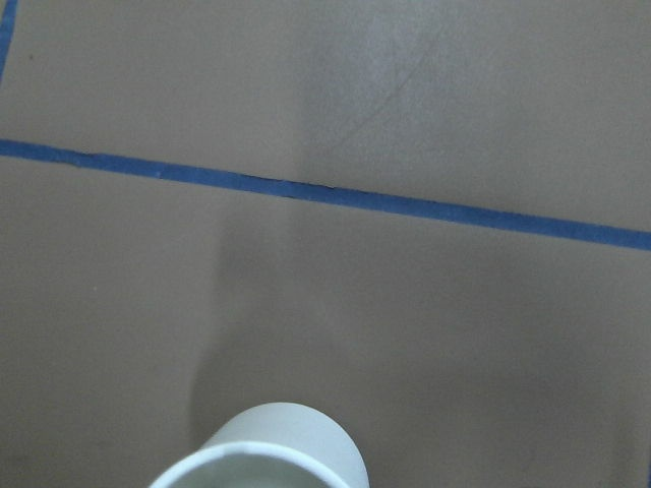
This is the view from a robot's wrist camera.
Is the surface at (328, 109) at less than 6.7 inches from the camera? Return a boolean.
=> false
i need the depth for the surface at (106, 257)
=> approx. 10.4 inches
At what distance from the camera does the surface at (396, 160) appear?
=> approx. 10.3 inches
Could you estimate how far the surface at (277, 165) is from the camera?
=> approx. 10.4 inches
